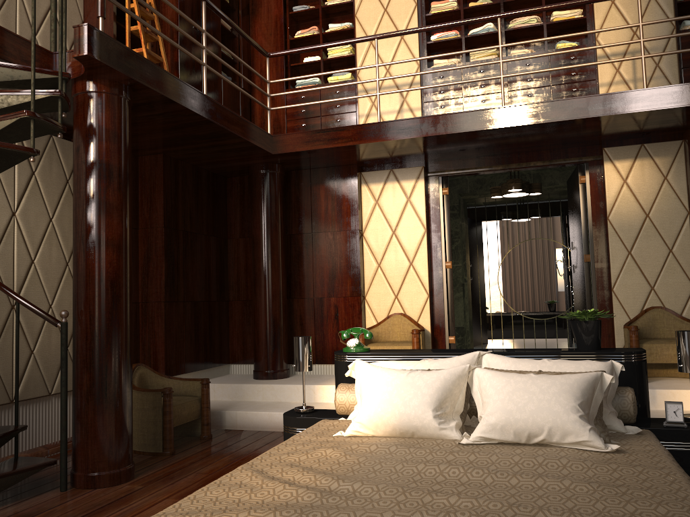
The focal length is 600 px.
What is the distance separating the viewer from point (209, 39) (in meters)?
5.35

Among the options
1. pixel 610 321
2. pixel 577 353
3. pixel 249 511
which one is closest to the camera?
pixel 249 511

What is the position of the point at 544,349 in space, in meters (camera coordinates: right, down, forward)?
(1.01, 0.46, 3.03)

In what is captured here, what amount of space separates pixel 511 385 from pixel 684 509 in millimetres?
814

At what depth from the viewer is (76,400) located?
319cm

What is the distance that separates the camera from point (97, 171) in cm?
326

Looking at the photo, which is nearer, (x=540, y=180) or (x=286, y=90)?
(x=286, y=90)

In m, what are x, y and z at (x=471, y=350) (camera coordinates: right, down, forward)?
(0.66, 0.48, 3.12)

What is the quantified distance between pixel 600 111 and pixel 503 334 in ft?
10.8

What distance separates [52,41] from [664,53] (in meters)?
3.99

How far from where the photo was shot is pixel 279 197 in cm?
541

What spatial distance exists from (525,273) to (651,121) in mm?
2758

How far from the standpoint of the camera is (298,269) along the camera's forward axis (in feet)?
18.4

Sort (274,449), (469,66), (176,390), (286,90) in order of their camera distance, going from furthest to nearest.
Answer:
(286,90), (469,66), (176,390), (274,449)

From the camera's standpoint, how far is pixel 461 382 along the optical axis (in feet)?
7.92

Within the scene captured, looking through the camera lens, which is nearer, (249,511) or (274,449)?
(249,511)

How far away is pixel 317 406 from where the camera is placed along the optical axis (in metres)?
4.62

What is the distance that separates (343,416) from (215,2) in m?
4.20

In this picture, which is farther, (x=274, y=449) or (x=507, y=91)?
(x=507, y=91)

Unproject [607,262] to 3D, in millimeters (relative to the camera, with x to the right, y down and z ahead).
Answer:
(2199, 37, 5007)

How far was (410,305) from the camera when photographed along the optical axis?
17.6 feet

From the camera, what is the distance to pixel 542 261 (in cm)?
686

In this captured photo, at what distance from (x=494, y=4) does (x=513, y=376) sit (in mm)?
4246
